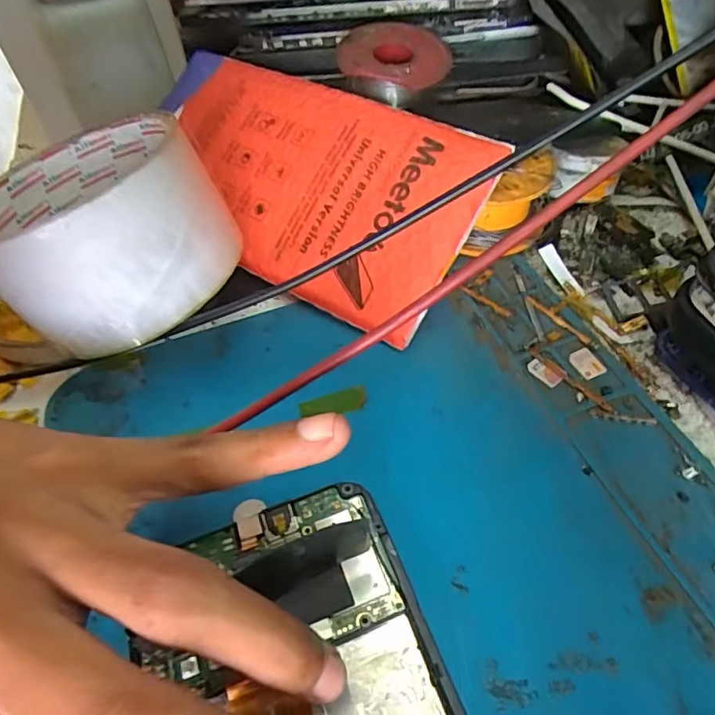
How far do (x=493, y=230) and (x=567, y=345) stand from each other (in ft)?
0.206

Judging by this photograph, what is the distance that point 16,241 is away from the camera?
0.155m

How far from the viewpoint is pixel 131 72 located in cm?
27.9

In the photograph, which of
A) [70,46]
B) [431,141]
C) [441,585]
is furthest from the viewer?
[70,46]

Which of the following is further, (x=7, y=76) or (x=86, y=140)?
(x=7, y=76)

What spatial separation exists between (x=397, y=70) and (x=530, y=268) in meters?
0.107

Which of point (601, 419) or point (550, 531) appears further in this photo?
point (601, 419)

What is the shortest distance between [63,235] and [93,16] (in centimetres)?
15.9

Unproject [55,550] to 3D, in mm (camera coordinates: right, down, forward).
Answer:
(-60, 39, 108)

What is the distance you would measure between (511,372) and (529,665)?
94 mm

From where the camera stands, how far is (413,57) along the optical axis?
23.7 cm

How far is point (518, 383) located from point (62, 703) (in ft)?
0.500

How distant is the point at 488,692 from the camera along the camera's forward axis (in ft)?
0.420

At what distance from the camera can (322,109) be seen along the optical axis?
0.759 ft

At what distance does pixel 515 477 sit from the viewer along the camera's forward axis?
0.165m

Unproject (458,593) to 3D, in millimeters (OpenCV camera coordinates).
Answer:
(28, 64, 144)

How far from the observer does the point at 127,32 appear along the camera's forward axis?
0.263 m

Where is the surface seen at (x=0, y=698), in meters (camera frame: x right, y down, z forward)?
(-0.061, 0.058, 0.093)

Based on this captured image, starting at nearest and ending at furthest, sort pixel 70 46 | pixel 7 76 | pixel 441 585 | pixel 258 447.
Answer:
pixel 258 447 < pixel 441 585 < pixel 70 46 < pixel 7 76

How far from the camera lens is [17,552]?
0.361 ft

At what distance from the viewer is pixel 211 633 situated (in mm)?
100

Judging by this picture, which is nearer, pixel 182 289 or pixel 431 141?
pixel 182 289

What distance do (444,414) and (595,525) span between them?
2.26 inches
